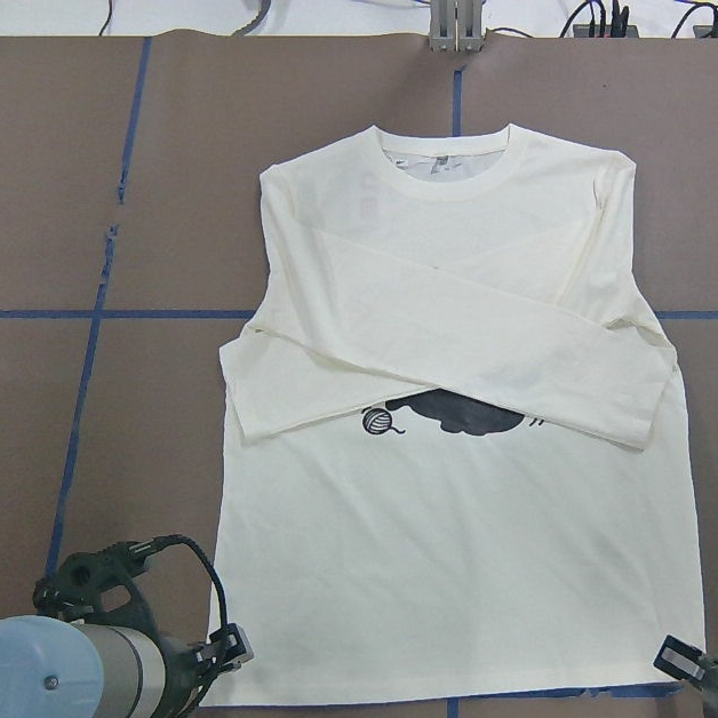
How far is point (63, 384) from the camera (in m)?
0.864
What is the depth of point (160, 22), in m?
1.185
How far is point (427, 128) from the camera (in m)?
0.987
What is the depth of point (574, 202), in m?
0.950
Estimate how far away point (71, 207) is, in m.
0.942
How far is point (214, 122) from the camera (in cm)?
98.8
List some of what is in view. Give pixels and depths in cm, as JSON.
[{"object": "grey aluminium frame post", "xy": [455, 25], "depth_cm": 99.0}]
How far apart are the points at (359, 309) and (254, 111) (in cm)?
31.1
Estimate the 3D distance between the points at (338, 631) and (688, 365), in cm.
46.4
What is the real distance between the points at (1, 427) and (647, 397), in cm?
69.0
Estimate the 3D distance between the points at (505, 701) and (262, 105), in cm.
75.9
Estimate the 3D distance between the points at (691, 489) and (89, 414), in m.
0.633
